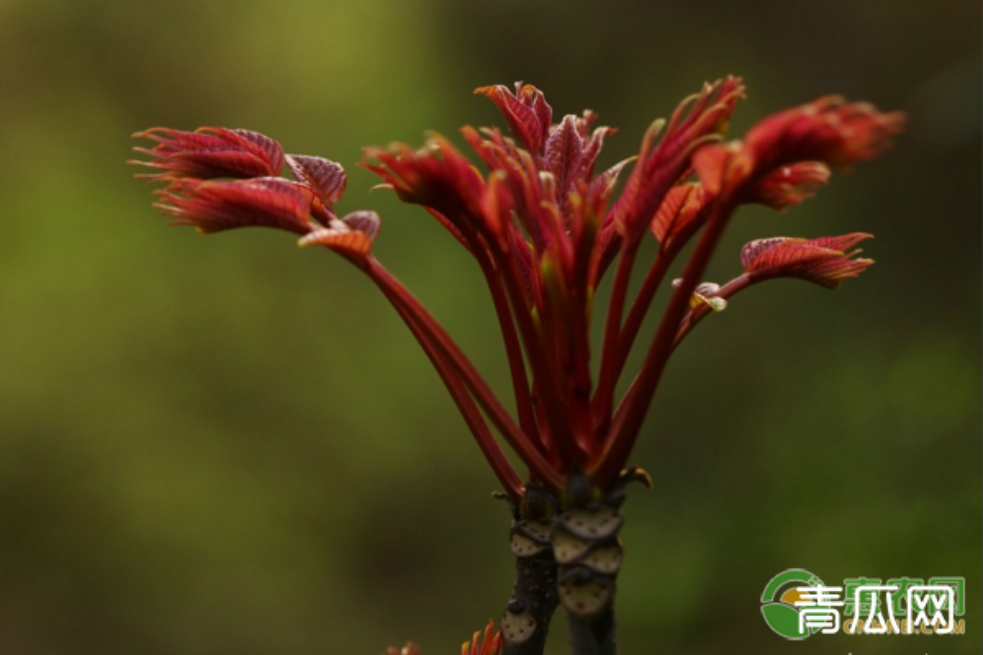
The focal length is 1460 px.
Please tell me the depth of the cluster of shoots @ (554, 248) as seen from the camera.
About 22.8 cm
Please tell me the depth of the curled leaf @ (238, 203) as seen from the camera.
About 22.9 cm
Please tell me the depth of the red stem @ (659, 354) as seen from the camera.
About 23.0 cm
Please tell me the depth of the surface at (538, 125) as seen from the camera.
About 26.6 cm
